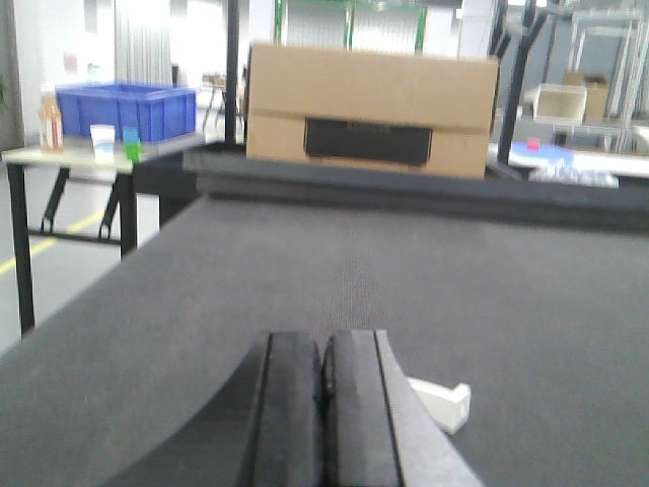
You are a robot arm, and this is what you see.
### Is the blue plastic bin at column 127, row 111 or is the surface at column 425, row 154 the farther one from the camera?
the blue plastic bin at column 127, row 111

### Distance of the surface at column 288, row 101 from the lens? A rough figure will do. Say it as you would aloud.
nine hundred forty-two millimetres

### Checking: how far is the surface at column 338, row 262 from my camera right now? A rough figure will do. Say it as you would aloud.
six hundred eighty-five millimetres

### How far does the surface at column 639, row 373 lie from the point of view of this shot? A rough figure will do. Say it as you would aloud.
four hundred sixty millimetres

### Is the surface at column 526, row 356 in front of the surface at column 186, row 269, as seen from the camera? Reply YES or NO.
YES

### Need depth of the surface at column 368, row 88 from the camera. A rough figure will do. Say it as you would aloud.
nine hundred thirty-three millimetres

